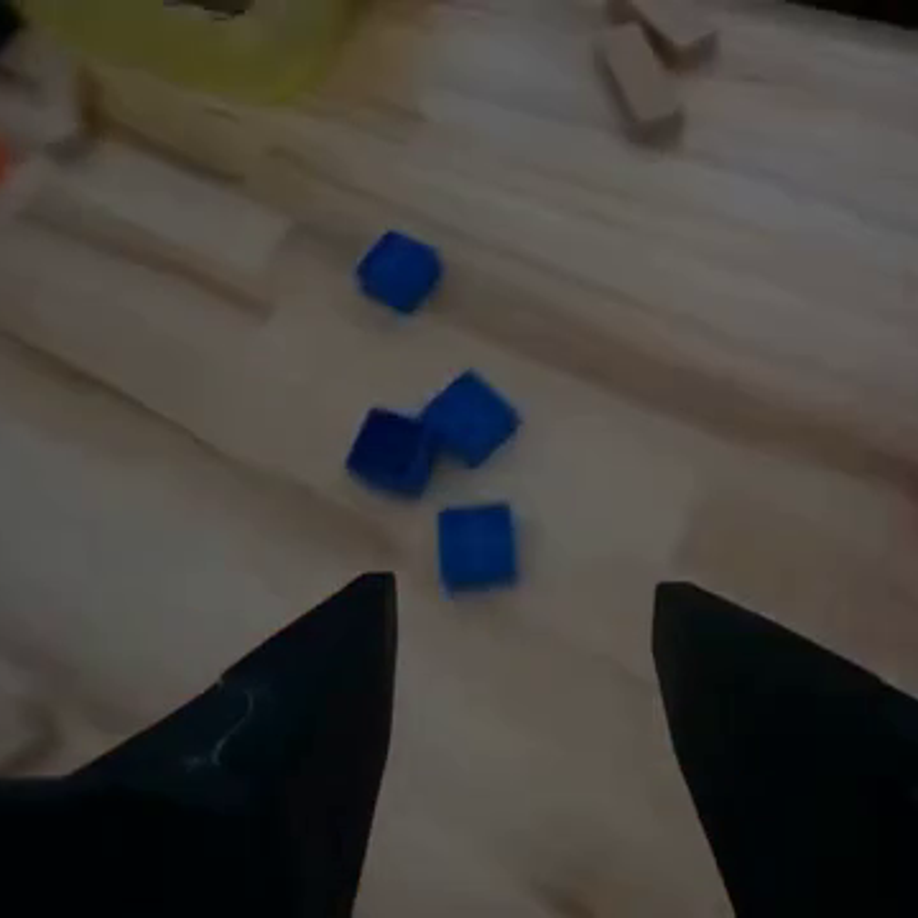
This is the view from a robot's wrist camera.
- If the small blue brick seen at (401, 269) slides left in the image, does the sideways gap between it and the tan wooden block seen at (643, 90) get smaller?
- No.
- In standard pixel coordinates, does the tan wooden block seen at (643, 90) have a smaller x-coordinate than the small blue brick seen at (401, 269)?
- No.
